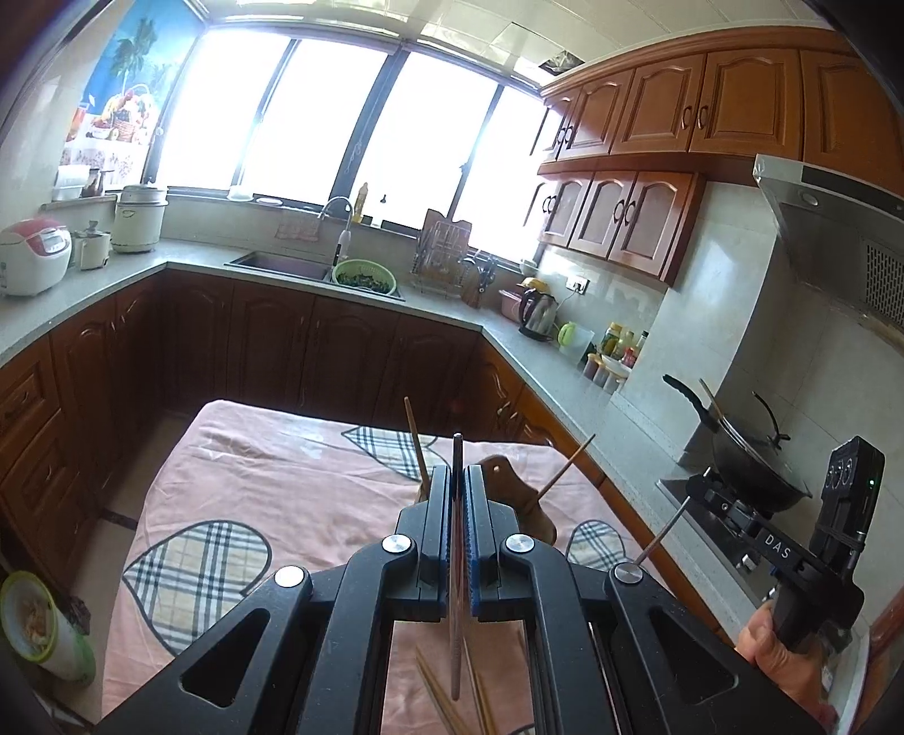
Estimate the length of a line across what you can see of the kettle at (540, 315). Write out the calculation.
True size ≈ 18.4 cm
Opposite edges: (519, 311), (555, 318)
Apparent size = √((555 − 519)² + (318 − 311)²) = 37 px
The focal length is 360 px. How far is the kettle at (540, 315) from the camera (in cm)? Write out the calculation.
Depth = focal length × true size ÷ apparent size = 360 × 18.4 ÷ 37 = 179.0 cm
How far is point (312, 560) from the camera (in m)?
0.368
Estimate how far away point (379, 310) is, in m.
1.374
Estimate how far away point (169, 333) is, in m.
1.119
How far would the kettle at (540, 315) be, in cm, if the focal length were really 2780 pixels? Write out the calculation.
Depth = focal length × true size ÷ apparent size = 2780 × 18.4 ÷ 37 = 1382.5 cm
